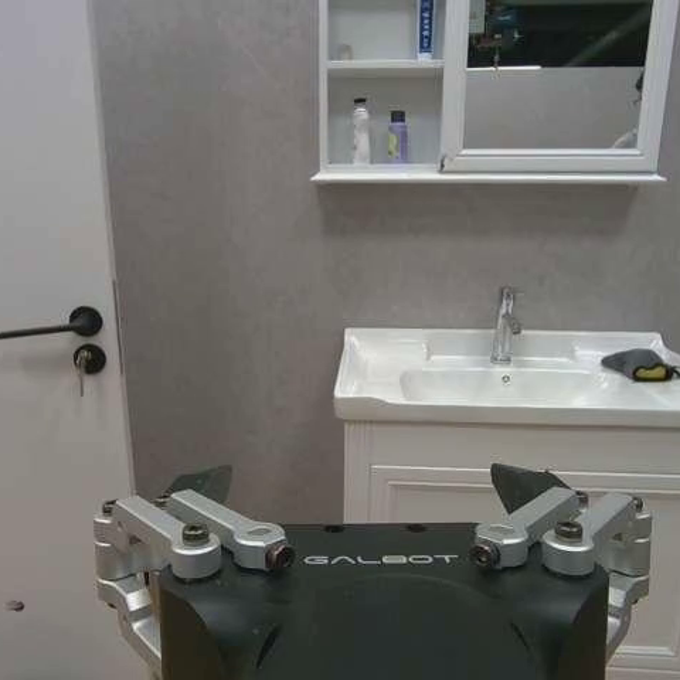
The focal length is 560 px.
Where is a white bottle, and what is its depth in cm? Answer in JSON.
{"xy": [361, 114], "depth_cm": 128.0}
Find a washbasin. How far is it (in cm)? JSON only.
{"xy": [398, 374], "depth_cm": 133.0}
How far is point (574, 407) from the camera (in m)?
1.00
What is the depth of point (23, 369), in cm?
94.8
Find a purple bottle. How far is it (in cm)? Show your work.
Position in the image: (398, 155)
Edges: (398, 111), (398, 162)
Size in the image = 162 - 111 = 51 px
Actual size ≈ 11.7 cm
Distance = focal length × actual size / size in the image = 560 × 11.7 / 51 = 128.5 cm
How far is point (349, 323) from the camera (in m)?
1.48
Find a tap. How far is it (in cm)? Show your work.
Position in the image: (509, 326)
Edges: (503, 363), (513, 288)
Size in the image = √((513 - 503)² + (363 - 288)²) = 76 px
Actual size ≈ 18.8 cm
Distance = focal length × actual size / size in the image = 560 × 18.8 / 76 = 138.5 cm
